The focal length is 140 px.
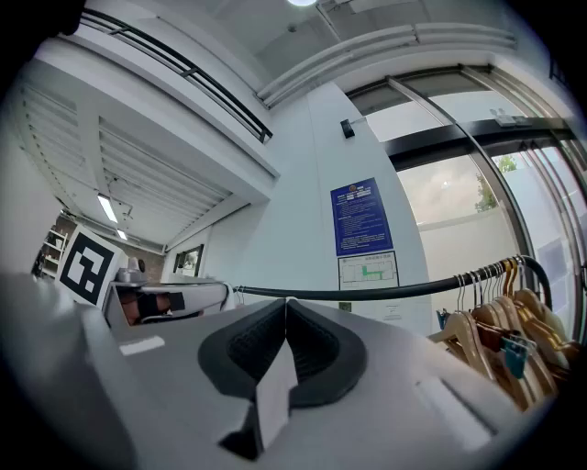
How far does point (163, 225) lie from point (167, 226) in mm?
88

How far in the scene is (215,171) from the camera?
0.982m

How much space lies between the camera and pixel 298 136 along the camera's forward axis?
1.412m

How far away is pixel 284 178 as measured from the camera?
4.190ft

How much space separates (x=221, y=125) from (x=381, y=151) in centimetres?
120.0

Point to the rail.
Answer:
[393, 290]

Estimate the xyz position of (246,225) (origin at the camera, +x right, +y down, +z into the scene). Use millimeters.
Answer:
(-482, -78, 1403)

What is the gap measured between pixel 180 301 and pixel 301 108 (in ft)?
8.257

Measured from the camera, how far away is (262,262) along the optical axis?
1086 mm

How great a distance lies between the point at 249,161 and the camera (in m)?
1.164

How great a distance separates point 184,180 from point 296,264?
1.632 metres

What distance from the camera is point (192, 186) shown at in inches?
58.12

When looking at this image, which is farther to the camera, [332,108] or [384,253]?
[332,108]

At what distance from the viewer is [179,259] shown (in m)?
3.736

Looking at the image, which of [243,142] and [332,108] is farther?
[332,108]

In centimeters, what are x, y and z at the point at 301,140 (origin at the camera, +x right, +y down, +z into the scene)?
(9.6, -99.9, 134.4)

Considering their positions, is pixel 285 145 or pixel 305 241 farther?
pixel 285 145

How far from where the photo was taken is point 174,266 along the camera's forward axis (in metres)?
3.690
